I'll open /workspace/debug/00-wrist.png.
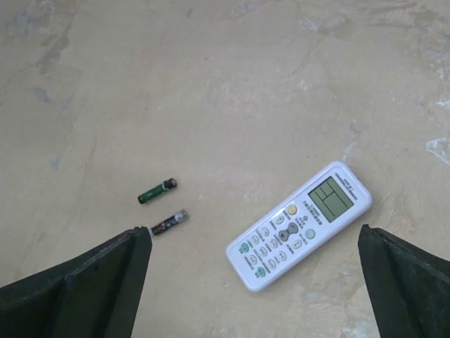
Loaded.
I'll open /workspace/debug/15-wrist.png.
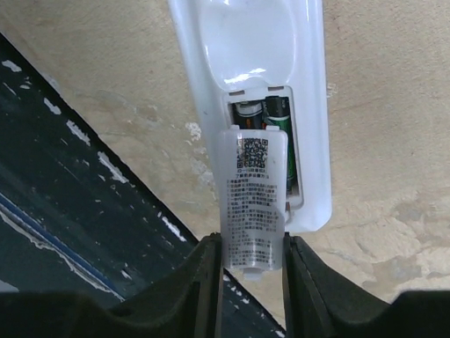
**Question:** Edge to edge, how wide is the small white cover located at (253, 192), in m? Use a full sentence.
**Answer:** A gripper closing on the small white cover located at (253, 192) needs an opening of about 0.02 m.

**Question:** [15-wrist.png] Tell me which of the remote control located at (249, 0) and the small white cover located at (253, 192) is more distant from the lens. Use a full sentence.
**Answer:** Between the remote control located at (249, 0) and the small white cover located at (253, 192), the object deeper in the scene is the small white cover.

